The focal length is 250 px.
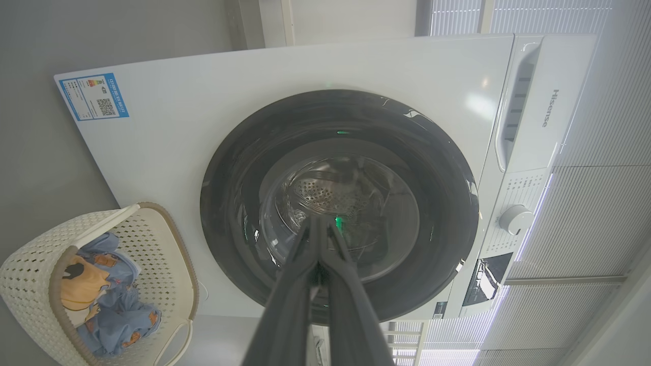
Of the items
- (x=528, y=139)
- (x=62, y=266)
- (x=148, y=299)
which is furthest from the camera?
(x=148, y=299)

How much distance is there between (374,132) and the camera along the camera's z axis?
0.365 meters

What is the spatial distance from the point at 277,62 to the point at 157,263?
1.492 feet

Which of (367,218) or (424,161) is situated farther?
(367,218)

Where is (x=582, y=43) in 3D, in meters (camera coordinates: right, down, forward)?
(0.364, -0.220, 0.334)

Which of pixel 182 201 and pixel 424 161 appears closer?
pixel 424 161

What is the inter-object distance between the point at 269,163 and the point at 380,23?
1.042 meters

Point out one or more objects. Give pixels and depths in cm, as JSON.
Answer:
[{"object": "dial", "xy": [514, 218], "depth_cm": 45.4}, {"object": "door", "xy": [338, 203], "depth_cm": 48.8}]

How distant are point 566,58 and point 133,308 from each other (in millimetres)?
854

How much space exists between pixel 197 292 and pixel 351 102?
0.514 metres

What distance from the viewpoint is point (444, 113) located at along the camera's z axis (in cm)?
37.5

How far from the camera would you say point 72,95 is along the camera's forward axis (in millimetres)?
380

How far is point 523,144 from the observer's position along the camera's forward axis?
401 millimetres

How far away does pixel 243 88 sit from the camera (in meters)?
0.364

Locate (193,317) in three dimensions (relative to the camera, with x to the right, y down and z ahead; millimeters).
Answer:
(-292, 265, 540)

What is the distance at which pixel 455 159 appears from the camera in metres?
0.382

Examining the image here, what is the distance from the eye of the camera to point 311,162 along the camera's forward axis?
42.1 cm

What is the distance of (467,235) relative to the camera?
1.382 feet
